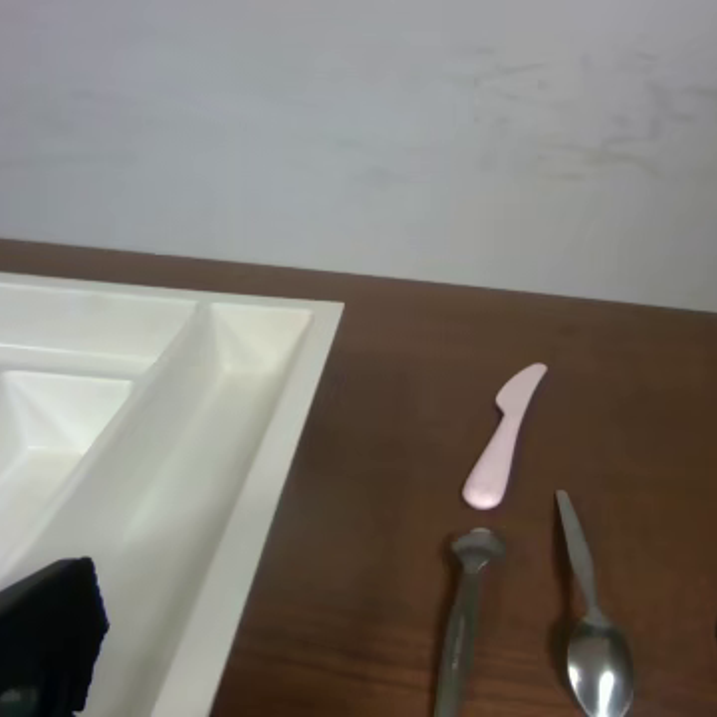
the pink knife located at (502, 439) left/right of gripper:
Right
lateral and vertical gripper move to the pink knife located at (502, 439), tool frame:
2 inches to the right / 6 inches down
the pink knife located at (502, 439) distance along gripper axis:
11 inches
